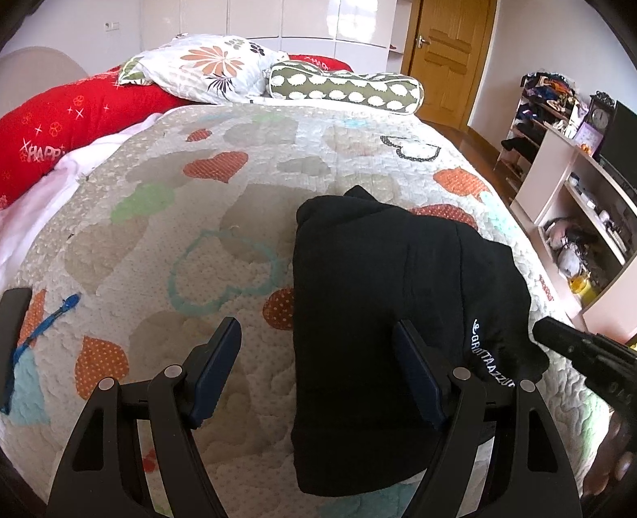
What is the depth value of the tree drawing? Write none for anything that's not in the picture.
none

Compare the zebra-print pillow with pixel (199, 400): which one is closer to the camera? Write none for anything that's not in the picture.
none

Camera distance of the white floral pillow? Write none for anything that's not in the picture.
I'd say 46 centimeters.

